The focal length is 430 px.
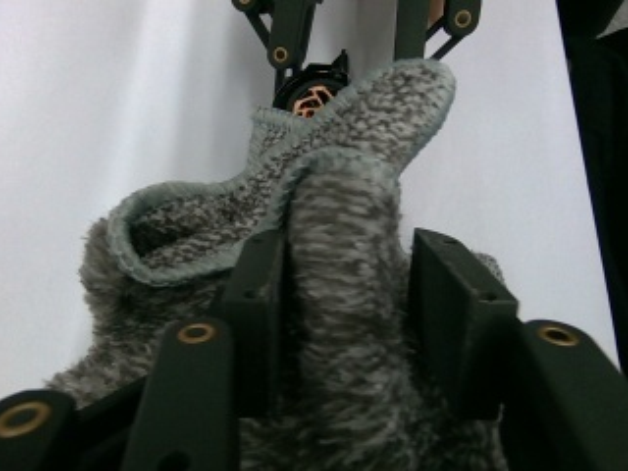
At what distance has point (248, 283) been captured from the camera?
8.0 centimetres

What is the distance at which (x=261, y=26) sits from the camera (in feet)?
0.504

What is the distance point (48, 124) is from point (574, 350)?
0.747 feet

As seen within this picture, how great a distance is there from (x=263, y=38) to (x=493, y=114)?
11.5 cm

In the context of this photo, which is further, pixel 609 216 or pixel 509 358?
pixel 609 216

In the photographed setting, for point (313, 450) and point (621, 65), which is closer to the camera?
point (313, 450)

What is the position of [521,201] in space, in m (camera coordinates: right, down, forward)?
(0.094, -0.016, 0.192)

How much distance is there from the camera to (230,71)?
8.27 inches

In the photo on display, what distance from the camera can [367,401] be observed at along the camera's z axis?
0.281 feet

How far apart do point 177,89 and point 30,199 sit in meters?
0.085

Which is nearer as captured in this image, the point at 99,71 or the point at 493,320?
the point at 493,320

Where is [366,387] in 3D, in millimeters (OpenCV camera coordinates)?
(11, 31, 87)

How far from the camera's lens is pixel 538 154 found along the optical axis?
0.649ft

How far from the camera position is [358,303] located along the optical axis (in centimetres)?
9.2

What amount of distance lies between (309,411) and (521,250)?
13.7 centimetres

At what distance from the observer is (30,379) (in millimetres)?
173

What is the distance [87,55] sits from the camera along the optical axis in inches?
8.36

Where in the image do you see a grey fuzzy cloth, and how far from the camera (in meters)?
[338, 197], 0.097 meters
